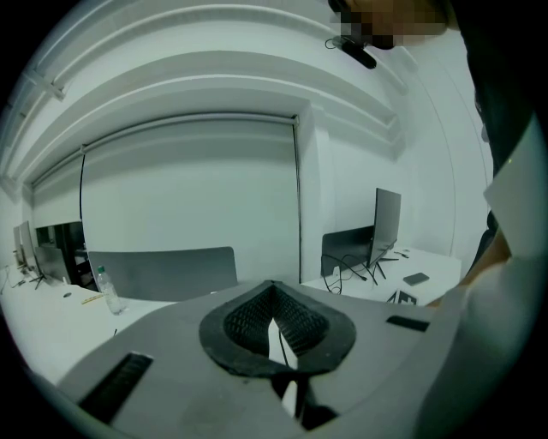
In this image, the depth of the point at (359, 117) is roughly 28.8 in.
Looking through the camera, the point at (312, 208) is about 28.8 in away.
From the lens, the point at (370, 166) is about 30.6 in away.
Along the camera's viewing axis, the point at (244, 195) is 29.8 in out.
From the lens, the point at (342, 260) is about 25.8 in away.
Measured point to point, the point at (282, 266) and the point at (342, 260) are 15.8 in apart.
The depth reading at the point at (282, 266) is 33.8 in.
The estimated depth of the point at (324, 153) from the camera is 25.5 in.
